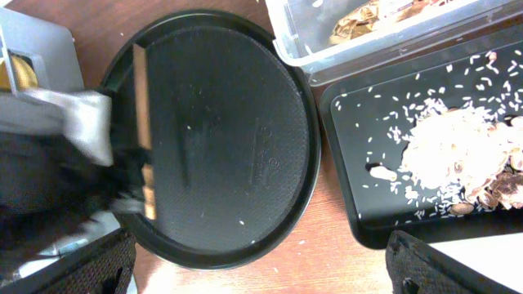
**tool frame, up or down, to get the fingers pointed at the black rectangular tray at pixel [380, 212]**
down

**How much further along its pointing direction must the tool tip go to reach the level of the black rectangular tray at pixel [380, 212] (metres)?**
0.184

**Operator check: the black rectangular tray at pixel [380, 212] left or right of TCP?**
right

